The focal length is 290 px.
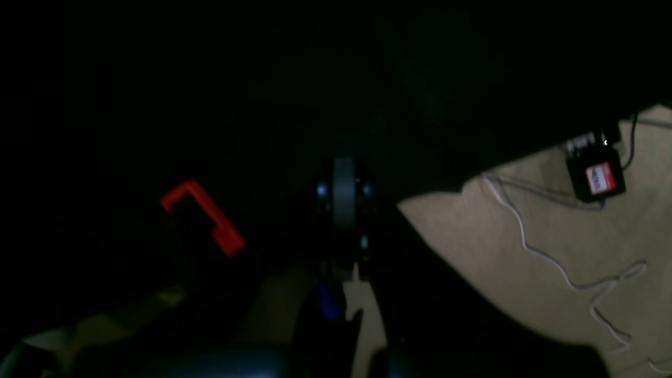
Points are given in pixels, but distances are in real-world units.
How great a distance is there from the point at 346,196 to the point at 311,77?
7.8 cm

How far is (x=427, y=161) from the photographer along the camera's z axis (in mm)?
145

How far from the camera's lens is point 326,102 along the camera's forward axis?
0.478 feet

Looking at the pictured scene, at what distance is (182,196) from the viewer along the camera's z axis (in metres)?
0.173

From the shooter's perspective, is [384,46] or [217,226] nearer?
[384,46]

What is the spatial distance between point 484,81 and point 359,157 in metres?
0.067

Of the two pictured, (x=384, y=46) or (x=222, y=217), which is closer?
(x=384, y=46)

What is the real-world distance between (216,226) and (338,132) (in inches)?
3.83

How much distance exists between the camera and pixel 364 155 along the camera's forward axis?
0.152m

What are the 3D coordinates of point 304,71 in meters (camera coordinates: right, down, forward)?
(-0.018, -0.060, 0.142)

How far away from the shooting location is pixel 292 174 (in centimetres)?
16.7

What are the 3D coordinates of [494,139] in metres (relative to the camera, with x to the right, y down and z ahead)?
(0.072, -0.025, 0.134)

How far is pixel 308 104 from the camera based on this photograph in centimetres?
14.8

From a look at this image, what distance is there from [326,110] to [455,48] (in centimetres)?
6.5

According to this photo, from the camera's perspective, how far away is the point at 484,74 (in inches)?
4.90

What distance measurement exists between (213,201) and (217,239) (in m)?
0.024

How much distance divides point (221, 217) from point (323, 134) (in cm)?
8.5

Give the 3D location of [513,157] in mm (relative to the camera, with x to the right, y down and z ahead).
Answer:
(82, -16, 135)

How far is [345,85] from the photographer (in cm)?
14.0

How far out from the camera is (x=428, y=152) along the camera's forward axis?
0.144 m
